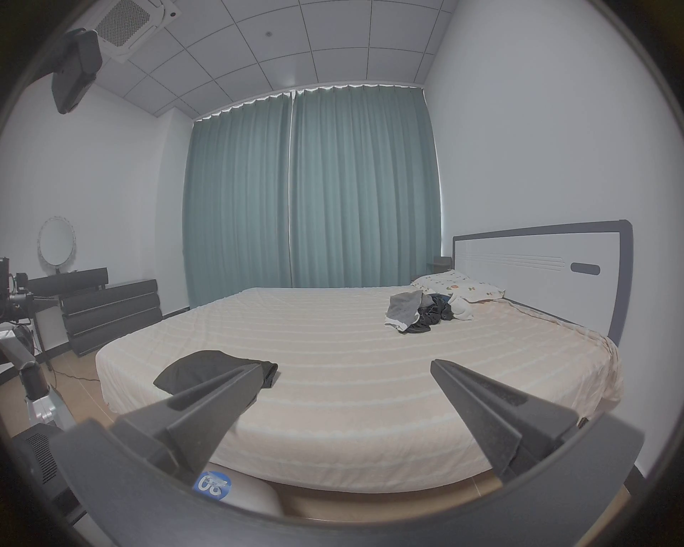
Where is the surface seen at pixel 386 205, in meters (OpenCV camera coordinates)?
(0.488, -0.736, 1.897)

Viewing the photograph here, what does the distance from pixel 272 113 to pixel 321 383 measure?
2.814 m

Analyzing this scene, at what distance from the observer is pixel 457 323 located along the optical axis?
73.9 cm

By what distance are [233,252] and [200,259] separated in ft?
1.831

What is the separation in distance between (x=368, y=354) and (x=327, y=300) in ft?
2.385

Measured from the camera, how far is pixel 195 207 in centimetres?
200.3

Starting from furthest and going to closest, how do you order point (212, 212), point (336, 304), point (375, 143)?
1. point (212, 212)
2. point (375, 143)
3. point (336, 304)

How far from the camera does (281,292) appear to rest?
5.172ft

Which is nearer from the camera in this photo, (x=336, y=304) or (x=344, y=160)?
(x=336, y=304)

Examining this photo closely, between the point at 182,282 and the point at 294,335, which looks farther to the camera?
the point at 182,282

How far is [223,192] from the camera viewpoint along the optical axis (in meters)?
1.965

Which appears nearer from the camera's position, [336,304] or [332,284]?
[336,304]

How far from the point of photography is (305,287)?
2059mm

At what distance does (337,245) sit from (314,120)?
155.5 cm

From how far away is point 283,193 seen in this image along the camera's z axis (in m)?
1.934

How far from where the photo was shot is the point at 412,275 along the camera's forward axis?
2.006m

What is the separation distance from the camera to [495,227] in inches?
40.34

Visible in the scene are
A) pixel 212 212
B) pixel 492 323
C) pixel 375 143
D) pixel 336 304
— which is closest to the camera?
pixel 492 323

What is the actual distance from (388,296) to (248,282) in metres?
1.665

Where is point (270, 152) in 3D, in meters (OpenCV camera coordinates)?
(-0.848, -1.437, 1.876)

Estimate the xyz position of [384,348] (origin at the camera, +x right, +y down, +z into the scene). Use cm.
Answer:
(14.9, 25.5, 59.9)

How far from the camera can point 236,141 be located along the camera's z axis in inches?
73.70

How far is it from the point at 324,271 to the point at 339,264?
18.3cm
